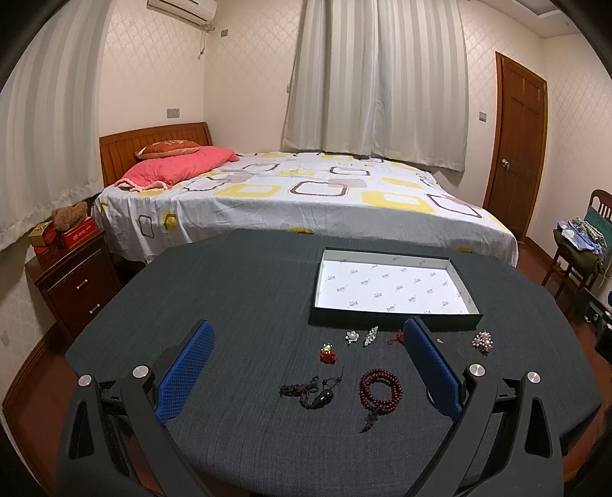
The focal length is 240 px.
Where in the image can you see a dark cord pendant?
(312, 394)

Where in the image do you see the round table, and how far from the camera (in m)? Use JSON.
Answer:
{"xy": [237, 298], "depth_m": 0.442}

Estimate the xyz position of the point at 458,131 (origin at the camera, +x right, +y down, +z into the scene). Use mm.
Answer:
(1335, -1105, 1558)

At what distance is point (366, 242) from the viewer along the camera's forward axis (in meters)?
0.70

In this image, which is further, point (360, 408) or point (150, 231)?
point (150, 231)

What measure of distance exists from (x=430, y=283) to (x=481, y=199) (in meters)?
2.12

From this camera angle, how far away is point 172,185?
1020 millimetres

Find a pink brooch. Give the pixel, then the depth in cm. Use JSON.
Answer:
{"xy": [483, 340], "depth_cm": 31.4}

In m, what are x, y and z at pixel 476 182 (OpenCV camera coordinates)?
(1.652, -0.721, 1.794)

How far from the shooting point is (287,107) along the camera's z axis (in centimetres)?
181.8

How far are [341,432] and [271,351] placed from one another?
163 millimetres

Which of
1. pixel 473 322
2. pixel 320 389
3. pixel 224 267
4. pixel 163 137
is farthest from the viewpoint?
pixel 163 137

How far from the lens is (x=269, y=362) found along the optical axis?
31.9cm

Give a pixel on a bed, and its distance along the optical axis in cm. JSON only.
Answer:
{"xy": [306, 191], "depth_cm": 87.3}

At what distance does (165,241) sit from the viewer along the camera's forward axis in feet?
2.87

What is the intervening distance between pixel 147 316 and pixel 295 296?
12.08 inches

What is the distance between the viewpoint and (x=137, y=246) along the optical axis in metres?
0.91

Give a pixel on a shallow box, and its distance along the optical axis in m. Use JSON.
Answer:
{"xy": [394, 317], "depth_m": 0.365}

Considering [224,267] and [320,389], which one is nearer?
[320,389]

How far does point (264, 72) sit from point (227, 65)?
0.42 metres

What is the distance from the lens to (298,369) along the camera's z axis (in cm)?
31.0

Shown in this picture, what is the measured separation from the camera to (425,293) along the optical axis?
1.498ft

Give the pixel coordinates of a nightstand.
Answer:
(73,275)
